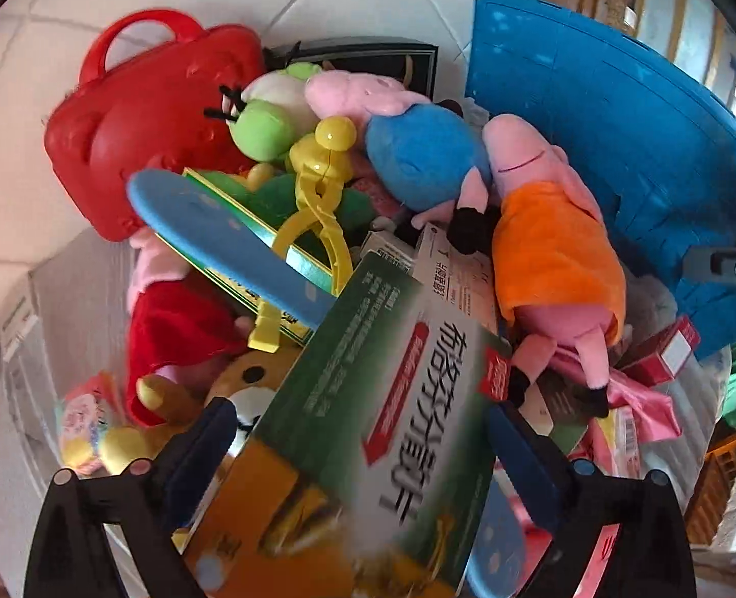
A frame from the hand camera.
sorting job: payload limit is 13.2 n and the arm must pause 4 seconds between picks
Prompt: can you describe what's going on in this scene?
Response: a gripper with two dark fingers is at a carton in front of a messy pile of stuff. around it are plush toys, other boxes, a yellow plastic tool and a red case with a handle. there's a big blue panel at the upper right and pale tiles behind.

Prompt: Do you think the large green-and-orange medicine box located at (359, 457) or the red dress located at (175, 325) is closer to the camera?
Response: The large green-and-orange medicine box

Prompt: For the spot at pixel (348, 436) and the spot at pixel (155, 301), whose distance to the camera is larger?
Response: The spot at pixel (155, 301)

Prompt: Tell me the distance between the brown bear plush located at (252, 381) and the large green-and-orange medicine box located at (359, 457).
Response: 10.2 cm

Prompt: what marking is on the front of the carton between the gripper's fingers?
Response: it has a red arrow running beside large white chinese characters.

Prompt: What's nearer the camera in this picture, the red toy case located at (150, 121) or the brown bear plush located at (252, 381)?
Response: The brown bear plush

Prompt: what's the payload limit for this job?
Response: 13.2 n

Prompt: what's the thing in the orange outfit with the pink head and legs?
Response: a plush pig toy

